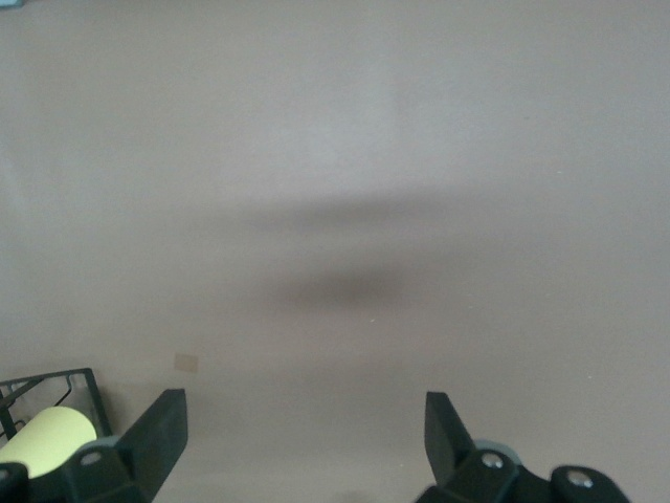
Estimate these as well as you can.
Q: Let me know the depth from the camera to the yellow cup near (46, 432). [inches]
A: Roughly 16.3 in.
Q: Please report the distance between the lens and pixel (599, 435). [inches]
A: Maybe 19.6 in.
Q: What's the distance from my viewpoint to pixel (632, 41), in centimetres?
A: Roughly 41.1 cm from the viewpoint.
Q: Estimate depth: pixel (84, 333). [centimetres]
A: The camera is 49.9 cm from pixel (84, 333).
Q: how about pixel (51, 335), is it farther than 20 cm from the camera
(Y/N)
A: Y
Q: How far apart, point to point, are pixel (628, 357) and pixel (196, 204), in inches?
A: Around 21.2 in, point to point.
